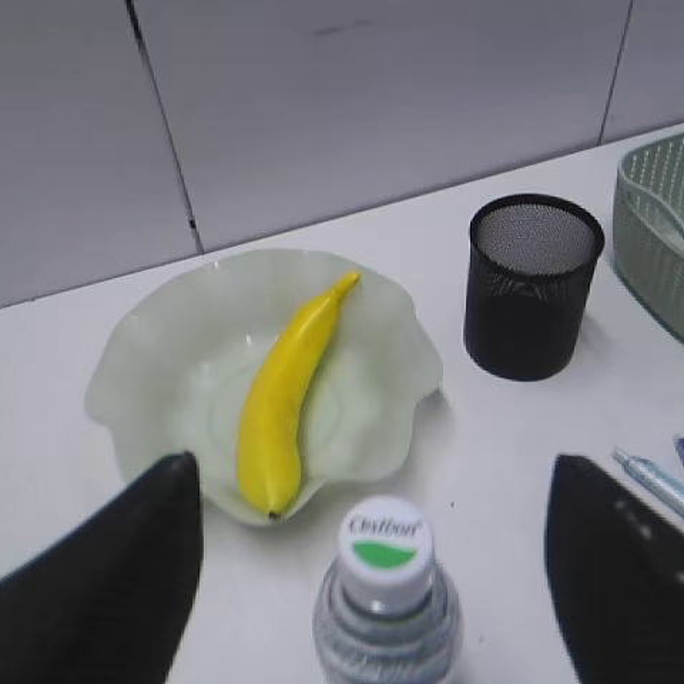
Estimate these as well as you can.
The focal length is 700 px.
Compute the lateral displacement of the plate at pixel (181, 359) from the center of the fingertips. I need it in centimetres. left: 12.5
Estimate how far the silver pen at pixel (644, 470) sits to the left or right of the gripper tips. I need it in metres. right: 0.168
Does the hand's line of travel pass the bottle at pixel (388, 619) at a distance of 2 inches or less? no
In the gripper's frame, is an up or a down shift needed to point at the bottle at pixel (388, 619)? down
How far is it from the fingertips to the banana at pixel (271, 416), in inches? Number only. 11.3
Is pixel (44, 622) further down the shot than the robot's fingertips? yes
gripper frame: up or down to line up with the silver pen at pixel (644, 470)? down
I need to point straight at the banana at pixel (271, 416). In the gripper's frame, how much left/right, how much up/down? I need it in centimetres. left: 5.3; down: 12.4
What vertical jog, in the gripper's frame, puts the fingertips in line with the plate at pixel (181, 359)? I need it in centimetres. down: 12.7
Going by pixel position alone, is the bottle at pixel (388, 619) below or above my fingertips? below
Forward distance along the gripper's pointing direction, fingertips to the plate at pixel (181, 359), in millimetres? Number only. 341
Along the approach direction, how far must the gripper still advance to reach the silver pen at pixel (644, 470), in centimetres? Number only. 26.2
